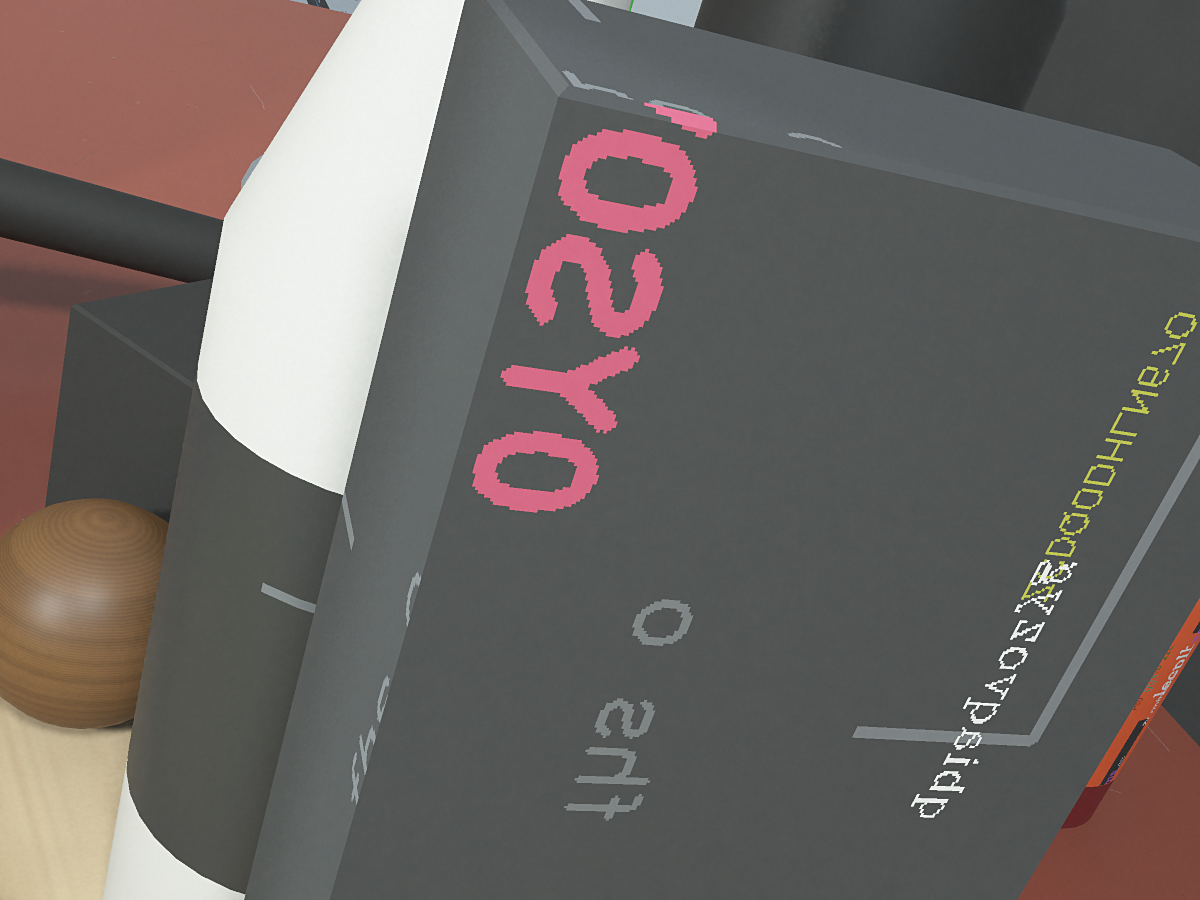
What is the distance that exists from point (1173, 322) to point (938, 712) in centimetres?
4.7

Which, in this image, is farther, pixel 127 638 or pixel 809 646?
pixel 127 638

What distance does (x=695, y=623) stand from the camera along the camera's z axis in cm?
13.1

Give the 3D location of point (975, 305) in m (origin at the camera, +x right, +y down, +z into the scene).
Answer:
(0.032, -0.013, 0.120)

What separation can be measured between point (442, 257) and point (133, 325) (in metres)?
0.203

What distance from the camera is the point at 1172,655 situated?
33.9cm

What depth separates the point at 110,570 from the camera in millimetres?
269

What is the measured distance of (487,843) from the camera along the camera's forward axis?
0.139m

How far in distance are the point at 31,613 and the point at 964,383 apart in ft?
0.664

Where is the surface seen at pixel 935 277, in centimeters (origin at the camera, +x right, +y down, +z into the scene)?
(2.8, -1.5, 11.7)

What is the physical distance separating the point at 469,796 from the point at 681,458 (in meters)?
0.041

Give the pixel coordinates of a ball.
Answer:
(78, 610)

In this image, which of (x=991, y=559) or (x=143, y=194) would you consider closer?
(x=991, y=559)

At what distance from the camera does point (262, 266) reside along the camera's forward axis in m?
0.178

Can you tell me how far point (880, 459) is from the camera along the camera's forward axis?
0.414 ft

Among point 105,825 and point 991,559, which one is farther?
point 105,825

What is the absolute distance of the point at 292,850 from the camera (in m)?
0.158

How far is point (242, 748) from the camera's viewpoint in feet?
0.670
